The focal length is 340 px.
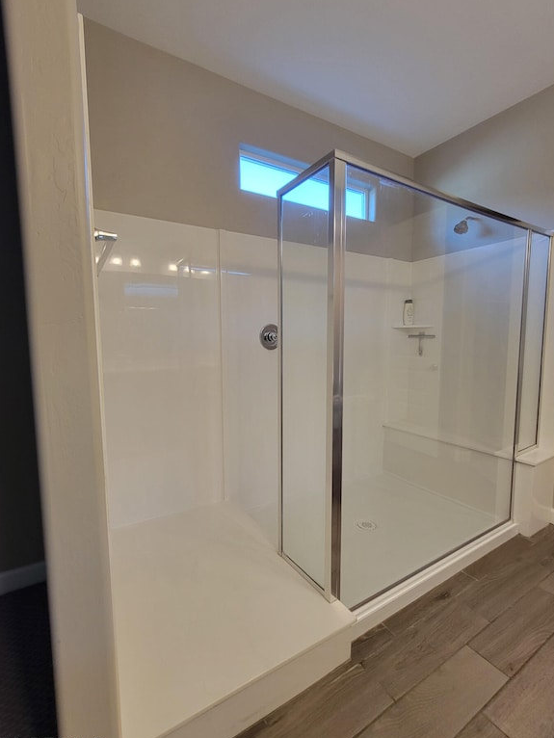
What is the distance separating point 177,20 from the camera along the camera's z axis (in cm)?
160

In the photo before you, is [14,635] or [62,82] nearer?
[62,82]

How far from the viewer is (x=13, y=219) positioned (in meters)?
1.32

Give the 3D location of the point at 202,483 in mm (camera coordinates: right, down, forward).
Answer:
(-453, 700, 2056)

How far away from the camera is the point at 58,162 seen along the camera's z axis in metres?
0.60

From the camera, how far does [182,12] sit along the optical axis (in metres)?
1.56

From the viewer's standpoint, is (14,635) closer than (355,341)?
Yes

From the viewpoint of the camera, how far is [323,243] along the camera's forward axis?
1.44 metres

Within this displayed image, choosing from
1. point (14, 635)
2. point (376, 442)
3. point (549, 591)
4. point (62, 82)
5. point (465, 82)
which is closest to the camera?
point (62, 82)

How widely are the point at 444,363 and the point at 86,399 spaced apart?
2478mm

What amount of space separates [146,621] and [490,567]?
1.68 metres

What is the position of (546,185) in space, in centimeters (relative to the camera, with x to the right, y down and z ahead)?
(165, -112, 209)

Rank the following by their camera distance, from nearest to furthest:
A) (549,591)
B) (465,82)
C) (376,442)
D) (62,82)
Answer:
1. (62,82)
2. (549,591)
3. (465,82)
4. (376,442)

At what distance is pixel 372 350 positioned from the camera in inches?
100

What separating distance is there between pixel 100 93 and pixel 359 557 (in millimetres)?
2591

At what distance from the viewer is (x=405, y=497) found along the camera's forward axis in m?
2.34

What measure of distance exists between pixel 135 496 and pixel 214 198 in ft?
5.74

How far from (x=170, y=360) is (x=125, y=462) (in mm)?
604

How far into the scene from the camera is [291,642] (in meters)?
1.13

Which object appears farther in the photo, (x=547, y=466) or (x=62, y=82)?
(x=547, y=466)

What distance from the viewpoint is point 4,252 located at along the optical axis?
1.29 m

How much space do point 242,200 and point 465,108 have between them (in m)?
1.59

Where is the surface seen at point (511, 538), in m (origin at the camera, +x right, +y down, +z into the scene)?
(1.40, 1.01, 2.00)
